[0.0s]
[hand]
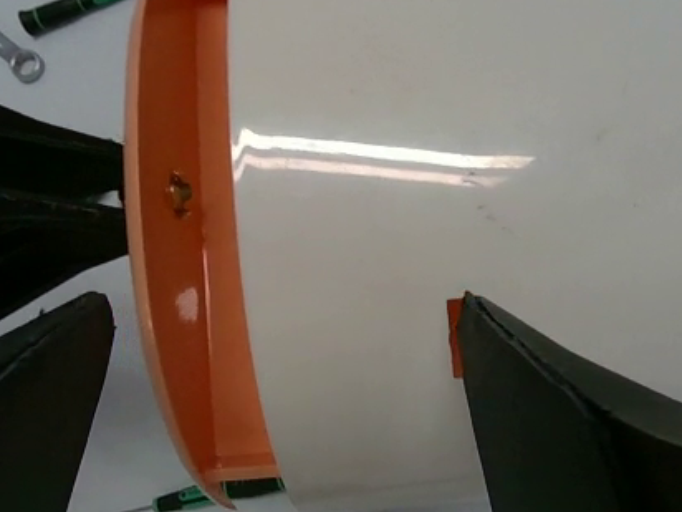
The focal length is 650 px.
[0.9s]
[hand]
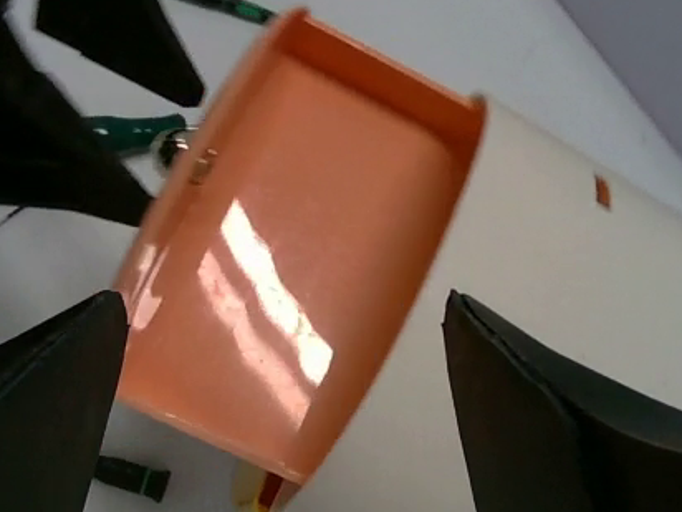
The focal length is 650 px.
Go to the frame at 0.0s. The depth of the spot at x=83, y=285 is 44.4 centimetres.
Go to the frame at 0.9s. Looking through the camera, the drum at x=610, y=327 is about 23.2 centimetres away.
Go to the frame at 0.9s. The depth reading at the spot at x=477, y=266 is 22.4 centimetres.
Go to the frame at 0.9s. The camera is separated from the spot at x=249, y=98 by 29.3 centimetres.
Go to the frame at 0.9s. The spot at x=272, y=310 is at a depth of 27.3 centimetres.
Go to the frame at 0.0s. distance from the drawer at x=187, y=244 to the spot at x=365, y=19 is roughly 9.3 centimetres
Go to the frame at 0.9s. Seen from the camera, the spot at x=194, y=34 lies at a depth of 51.3 centimetres.
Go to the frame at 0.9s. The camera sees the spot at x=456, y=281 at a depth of 22.1 centimetres.
